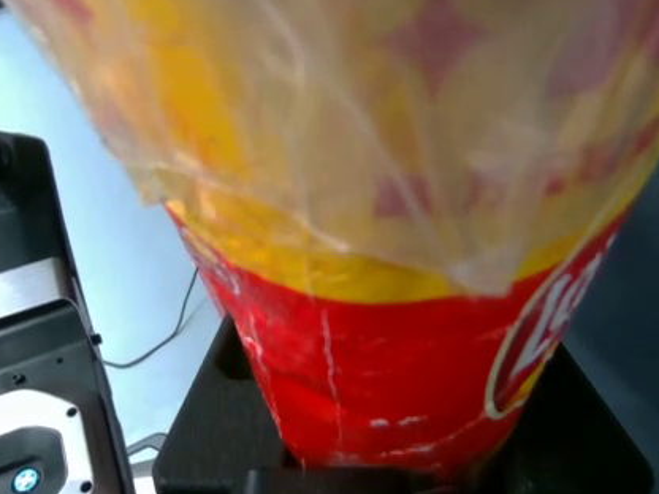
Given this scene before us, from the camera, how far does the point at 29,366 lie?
43.2 cm

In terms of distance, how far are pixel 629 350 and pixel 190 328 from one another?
4.025 feet

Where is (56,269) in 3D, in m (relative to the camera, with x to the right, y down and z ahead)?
(-0.249, 0.021, 0.466)

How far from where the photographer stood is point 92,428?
1.287 ft

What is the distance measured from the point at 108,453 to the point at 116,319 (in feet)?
3.718

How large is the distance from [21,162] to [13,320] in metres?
0.195

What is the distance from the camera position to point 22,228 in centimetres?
49.2

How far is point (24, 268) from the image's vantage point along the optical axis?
1.520 ft

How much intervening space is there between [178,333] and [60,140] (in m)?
1.009

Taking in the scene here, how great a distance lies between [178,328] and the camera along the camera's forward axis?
1.386m

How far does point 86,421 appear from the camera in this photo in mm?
393

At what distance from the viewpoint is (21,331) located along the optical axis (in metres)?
0.434

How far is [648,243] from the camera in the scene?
1.069 ft

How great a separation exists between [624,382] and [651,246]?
95 millimetres

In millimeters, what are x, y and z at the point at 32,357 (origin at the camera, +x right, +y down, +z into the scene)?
(-253, 93, 436)

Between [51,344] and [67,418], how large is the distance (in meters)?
0.079

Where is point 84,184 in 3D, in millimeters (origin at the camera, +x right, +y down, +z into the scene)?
(-834, -212, 1745)

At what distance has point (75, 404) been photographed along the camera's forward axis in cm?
40.4
